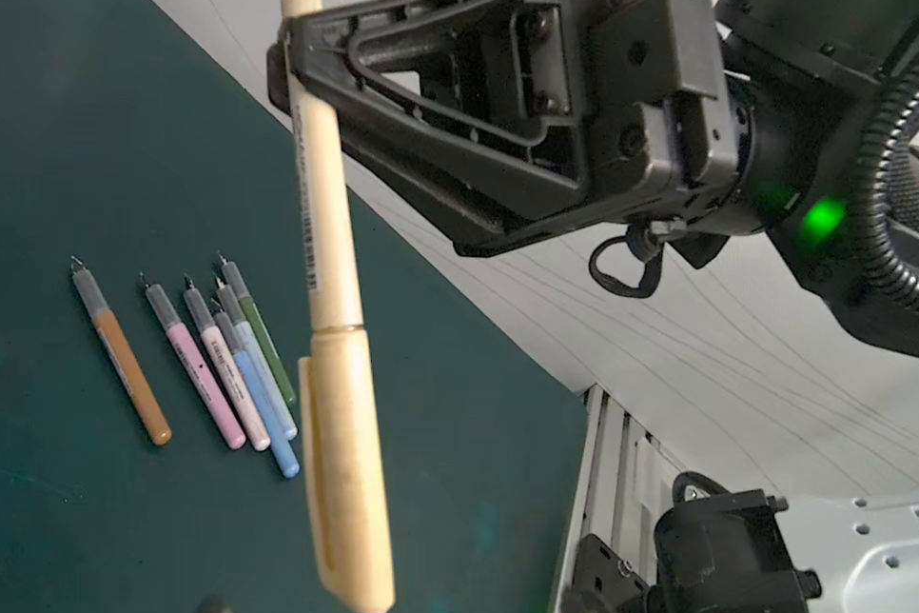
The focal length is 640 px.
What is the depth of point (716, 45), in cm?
16.4
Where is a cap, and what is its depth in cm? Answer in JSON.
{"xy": [352, 483], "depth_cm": 13.0}
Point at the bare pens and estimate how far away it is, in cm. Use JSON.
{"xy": [205, 380], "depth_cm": 37.5}
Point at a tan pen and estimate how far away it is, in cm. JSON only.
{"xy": [335, 273], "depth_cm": 13.9}
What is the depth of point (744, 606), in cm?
32.1
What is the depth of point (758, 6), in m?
0.20
